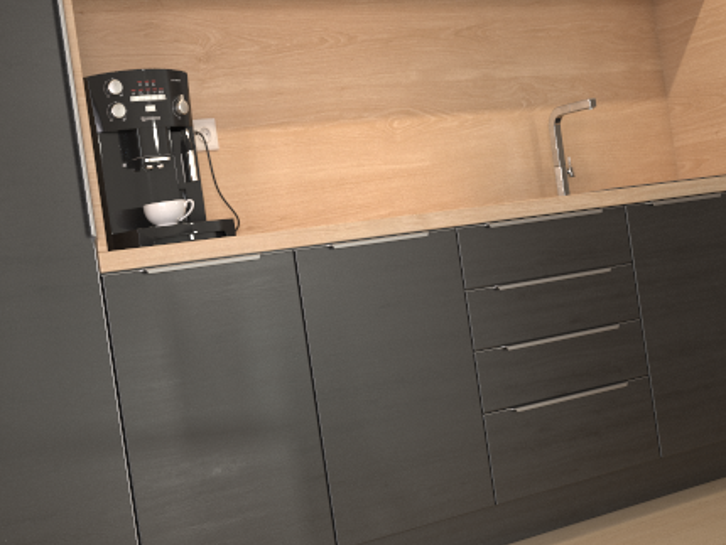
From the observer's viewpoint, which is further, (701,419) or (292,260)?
(701,419)

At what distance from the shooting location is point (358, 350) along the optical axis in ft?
11.4

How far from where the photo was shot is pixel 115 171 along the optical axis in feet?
10.7

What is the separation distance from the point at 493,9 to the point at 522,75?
8.9 inches

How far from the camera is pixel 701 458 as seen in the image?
14.0 ft

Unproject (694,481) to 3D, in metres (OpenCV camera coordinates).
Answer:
(0.92, 0.58, 4.24)

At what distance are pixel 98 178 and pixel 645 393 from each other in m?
1.66

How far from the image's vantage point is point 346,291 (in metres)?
3.46

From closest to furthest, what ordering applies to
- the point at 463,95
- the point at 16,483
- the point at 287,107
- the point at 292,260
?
the point at 16,483 → the point at 292,260 → the point at 287,107 → the point at 463,95

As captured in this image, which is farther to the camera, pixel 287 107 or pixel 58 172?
pixel 287 107

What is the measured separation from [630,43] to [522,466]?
1875 mm

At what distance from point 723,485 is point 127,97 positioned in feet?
6.65

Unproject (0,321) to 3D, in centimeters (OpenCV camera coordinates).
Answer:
(-71, 10, 291)

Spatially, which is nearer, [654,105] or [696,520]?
[696,520]

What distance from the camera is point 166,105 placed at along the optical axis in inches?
131

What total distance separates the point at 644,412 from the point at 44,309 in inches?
70.5

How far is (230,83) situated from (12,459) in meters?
1.47

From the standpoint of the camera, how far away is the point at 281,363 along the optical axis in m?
3.33

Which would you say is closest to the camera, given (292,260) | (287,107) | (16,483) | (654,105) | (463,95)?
(16,483)

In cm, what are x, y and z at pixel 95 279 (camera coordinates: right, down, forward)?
(-55, 1, 305)

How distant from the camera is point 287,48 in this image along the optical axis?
416 centimetres

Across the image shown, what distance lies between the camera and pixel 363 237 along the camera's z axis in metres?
3.51

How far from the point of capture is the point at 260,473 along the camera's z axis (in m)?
3.27
